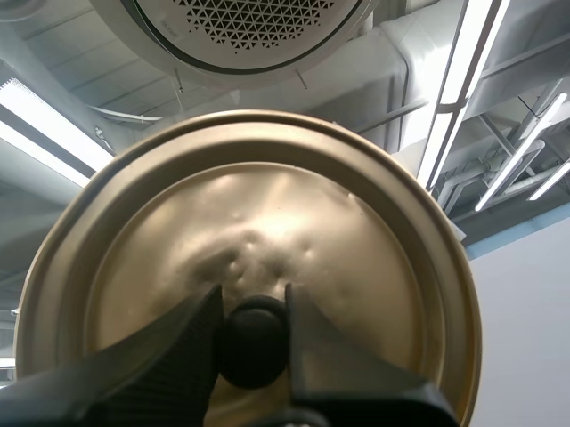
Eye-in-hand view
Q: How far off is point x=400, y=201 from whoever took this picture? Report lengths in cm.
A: 13.8
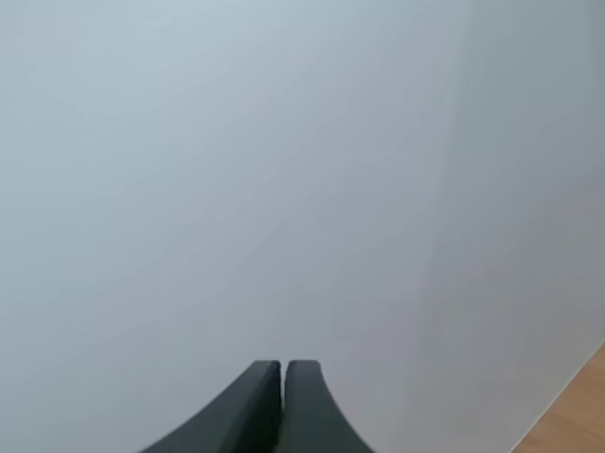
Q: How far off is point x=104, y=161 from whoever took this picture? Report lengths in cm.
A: 48.2
